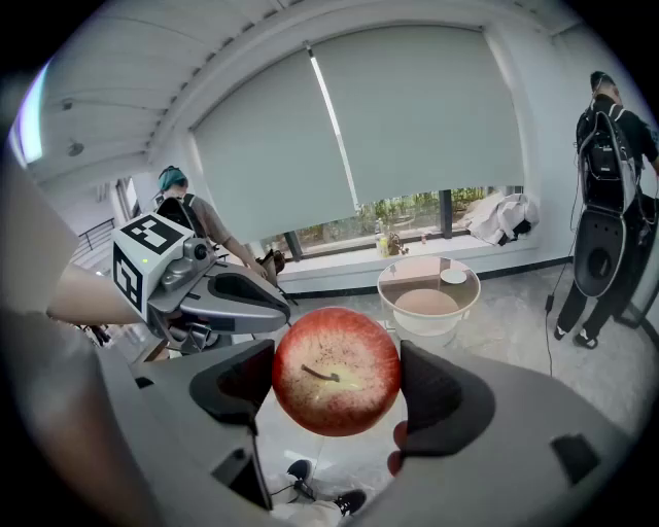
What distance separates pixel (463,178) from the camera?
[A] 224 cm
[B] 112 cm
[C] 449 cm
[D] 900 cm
[B] 112 cm
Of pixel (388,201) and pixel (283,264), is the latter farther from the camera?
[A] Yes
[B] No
[A] Yes
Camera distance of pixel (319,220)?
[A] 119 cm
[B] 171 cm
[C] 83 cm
[B] 171 cm
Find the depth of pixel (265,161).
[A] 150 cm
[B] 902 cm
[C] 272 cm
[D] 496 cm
[A] 150 cm
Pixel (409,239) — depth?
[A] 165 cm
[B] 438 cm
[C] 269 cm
[A] 165 cm
